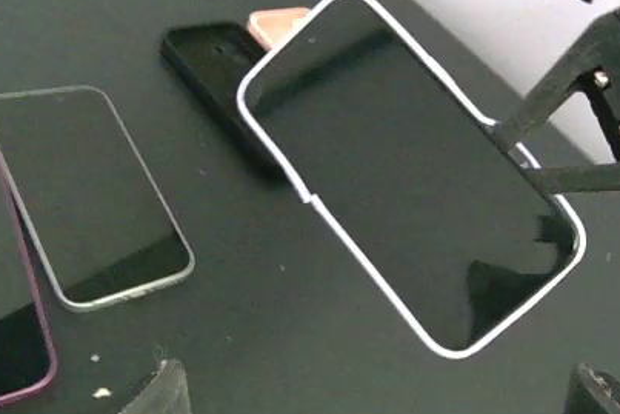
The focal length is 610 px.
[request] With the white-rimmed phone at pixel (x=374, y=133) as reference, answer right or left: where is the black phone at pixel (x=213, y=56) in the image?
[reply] left
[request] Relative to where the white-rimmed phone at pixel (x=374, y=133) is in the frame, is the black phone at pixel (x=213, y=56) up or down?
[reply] up
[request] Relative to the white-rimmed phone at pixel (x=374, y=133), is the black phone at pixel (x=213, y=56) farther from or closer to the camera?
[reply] farther
